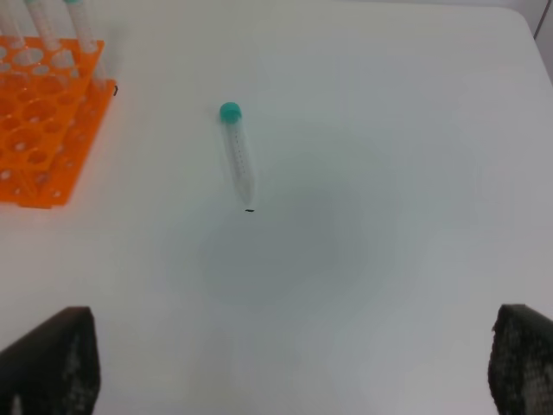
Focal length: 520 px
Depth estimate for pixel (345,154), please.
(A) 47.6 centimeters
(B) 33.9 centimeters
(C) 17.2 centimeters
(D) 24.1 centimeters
(A) 47.6 centimeters
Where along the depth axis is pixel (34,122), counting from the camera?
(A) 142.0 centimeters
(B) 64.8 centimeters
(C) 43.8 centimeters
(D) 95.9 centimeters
(C) 43.8 centimeters
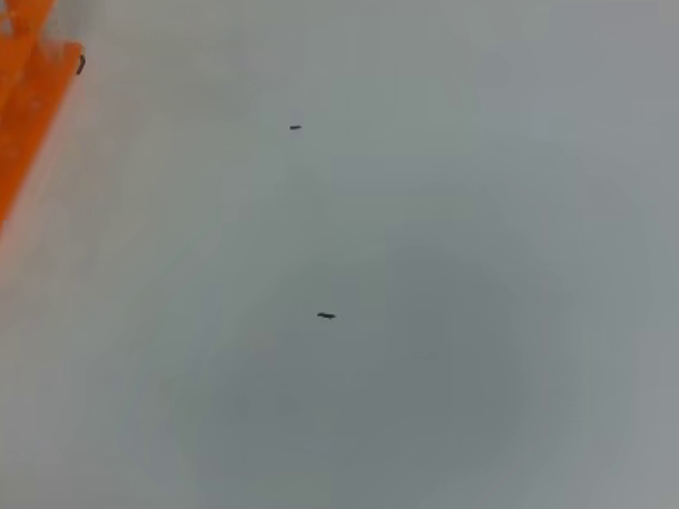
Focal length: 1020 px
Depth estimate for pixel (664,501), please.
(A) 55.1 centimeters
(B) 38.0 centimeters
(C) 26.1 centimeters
(B) 38.0 centimeters
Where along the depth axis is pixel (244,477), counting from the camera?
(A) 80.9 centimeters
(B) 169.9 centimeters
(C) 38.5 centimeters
(C) 38.5 centimeters
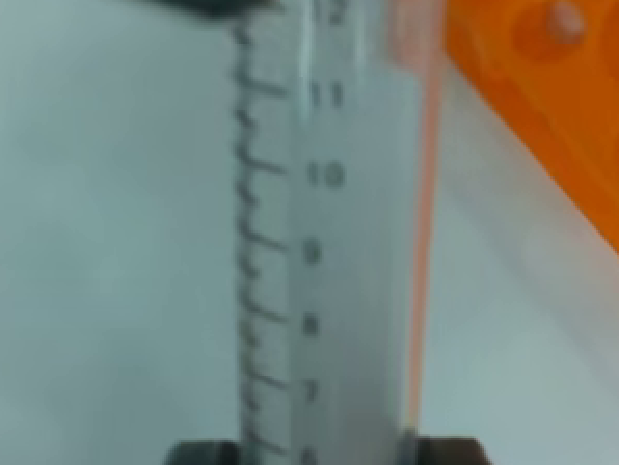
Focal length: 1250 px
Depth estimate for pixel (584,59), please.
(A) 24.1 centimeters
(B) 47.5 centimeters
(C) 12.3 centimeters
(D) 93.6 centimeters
(A) 24.1 centimeters
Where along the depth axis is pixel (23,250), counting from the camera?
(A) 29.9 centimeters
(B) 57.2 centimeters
(A) 29.9 centimeters
